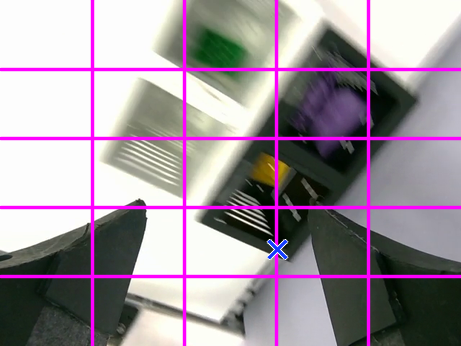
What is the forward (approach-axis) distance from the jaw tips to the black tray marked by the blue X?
3.5 centimeters
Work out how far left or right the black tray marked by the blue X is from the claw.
right 4.5 centimeters
